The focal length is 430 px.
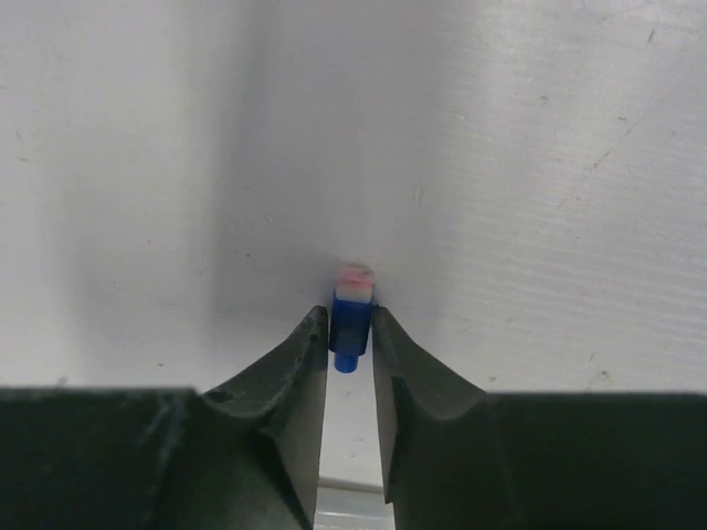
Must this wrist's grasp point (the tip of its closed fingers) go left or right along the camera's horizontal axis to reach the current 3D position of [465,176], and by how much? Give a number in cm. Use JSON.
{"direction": "right", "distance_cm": 3.3}

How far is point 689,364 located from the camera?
150mm

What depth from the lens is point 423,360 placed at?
0.097m

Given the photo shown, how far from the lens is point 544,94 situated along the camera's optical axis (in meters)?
0.108

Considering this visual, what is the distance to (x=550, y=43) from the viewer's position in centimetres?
10.2

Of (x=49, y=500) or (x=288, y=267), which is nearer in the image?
(x=49, y=500)

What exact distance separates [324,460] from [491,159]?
6.05 inches

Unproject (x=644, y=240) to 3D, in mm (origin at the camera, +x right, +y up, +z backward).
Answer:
(86, 8, -127)

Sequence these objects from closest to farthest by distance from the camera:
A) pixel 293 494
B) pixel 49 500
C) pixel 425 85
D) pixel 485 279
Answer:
pixel 49 500, pixel 293 494, pixel 425 85, pixel 485 279

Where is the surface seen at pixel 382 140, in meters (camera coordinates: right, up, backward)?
(0.008, 0.035, -0.118)

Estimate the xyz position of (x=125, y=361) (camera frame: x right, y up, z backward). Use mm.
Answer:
(-94, -38, -175)

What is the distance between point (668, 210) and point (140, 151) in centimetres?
15.4

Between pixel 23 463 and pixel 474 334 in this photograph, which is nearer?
pixel 23 463

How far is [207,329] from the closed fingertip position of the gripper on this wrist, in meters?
0.056

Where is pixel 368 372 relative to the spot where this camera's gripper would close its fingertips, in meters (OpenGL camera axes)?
(0.006, -0.023, -0.016)

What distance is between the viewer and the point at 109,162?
129 millimetres

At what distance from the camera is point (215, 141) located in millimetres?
122

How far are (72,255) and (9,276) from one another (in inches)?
1.19

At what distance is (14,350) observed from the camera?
0.582 feet

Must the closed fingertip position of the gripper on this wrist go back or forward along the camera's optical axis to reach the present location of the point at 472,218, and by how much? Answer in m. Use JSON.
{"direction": "back", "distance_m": 0.022}

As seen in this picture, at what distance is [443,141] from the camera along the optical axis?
0.382 ft

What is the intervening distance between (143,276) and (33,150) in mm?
50

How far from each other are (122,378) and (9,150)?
0.097m

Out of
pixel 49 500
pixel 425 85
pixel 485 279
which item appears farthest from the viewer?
pixel 485 279

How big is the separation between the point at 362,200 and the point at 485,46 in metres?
0.051

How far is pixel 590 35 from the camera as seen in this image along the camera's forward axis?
3.95 inches

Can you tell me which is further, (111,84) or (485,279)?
(485,279)
